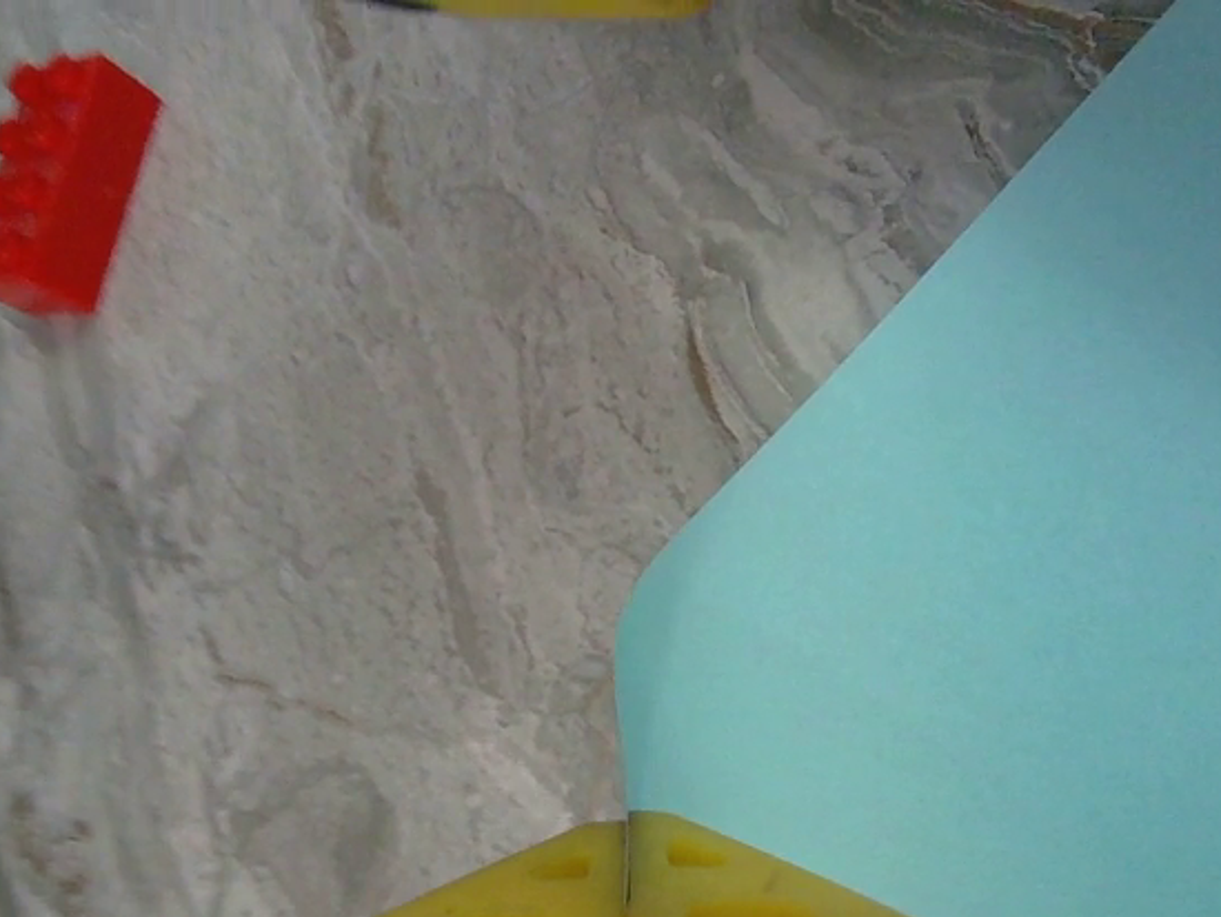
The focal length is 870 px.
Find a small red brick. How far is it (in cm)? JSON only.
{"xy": [56, 178], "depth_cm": 21.6}
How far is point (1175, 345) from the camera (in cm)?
10.7
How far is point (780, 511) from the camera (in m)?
0.128
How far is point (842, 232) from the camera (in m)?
0.143
